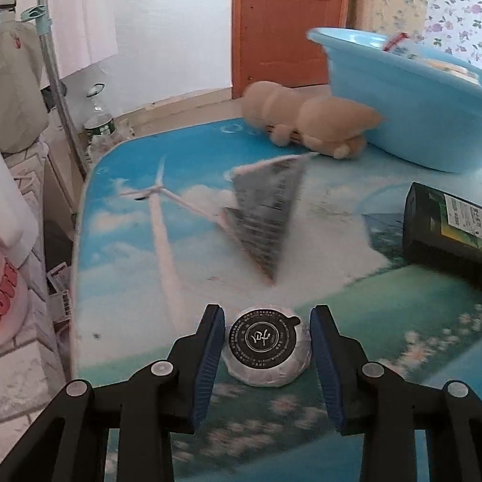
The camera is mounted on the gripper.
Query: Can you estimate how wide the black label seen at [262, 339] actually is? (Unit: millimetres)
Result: Roughly 27 mm.
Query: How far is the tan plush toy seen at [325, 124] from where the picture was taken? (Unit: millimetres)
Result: Around 196 mm.
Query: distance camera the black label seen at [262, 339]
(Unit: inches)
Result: Looks like 4.4 in.
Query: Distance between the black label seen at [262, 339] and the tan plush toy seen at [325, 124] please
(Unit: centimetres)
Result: They're about 15.5 cm apart.
